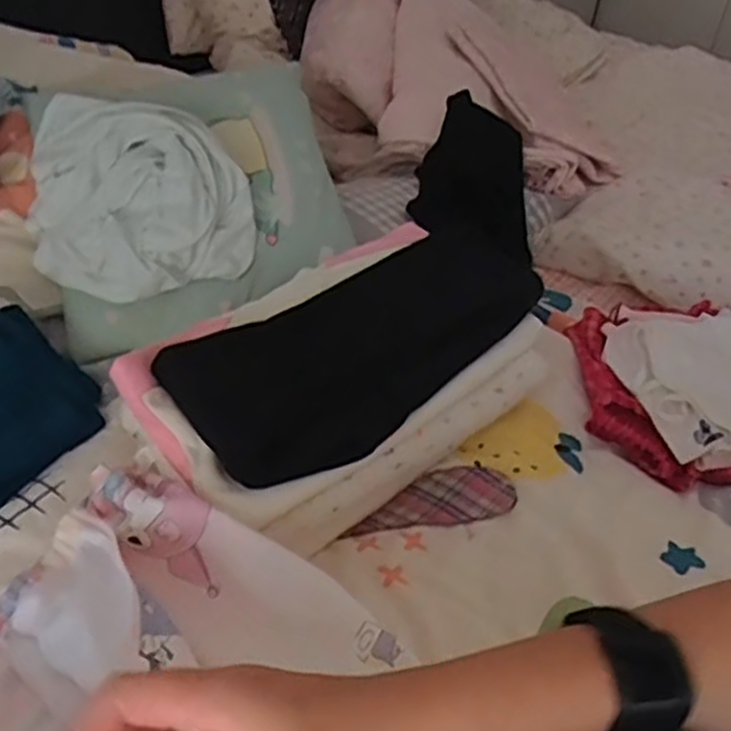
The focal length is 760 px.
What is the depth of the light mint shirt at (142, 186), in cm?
76.7
